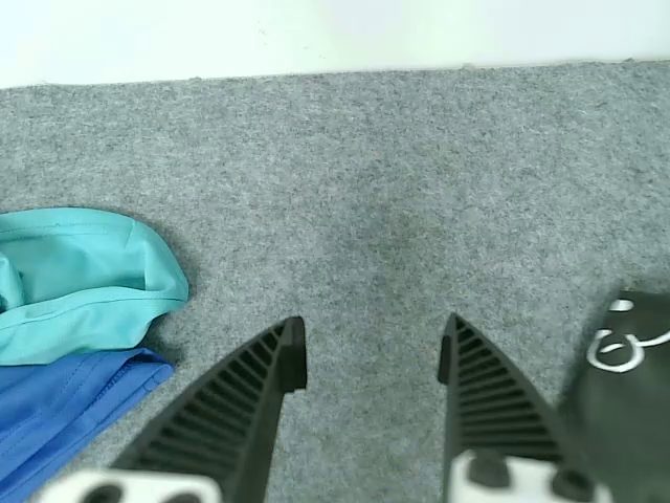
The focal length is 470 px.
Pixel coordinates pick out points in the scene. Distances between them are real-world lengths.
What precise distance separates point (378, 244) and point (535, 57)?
0.209 metres

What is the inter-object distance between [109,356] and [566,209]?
31.9cm

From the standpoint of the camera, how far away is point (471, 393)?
0.324ft

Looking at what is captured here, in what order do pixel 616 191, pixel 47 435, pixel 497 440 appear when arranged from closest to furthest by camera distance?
pixel 497 440, pixel 47 435, pixel 616 191

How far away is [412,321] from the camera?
0.308 metres

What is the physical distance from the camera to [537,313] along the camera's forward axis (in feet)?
1.045

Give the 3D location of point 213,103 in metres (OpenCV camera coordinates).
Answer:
(-0.089, -0.110, 0.348)

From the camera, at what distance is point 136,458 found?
8.1cm

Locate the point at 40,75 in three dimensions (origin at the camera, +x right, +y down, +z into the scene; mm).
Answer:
(-205, -123, 330)

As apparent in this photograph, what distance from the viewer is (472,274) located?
0.323 metres

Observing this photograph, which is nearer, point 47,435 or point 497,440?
point 497,440

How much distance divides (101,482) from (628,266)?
1.181 ft

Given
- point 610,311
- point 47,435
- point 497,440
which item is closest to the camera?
point 497,440

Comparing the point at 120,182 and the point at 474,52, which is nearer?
the point at 120,182

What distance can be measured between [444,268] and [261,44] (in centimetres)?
20.2

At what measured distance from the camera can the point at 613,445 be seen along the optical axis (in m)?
0.276

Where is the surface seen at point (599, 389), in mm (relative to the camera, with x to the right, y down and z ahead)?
(160, 82, 286)

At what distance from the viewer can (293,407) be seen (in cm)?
28.4

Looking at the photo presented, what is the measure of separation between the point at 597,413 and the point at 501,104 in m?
0.231

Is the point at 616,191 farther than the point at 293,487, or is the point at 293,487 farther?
the point at 616,191

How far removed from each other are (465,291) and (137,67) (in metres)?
0.277

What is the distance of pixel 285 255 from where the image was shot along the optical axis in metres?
0.315

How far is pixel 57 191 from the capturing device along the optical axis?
12.35 inches
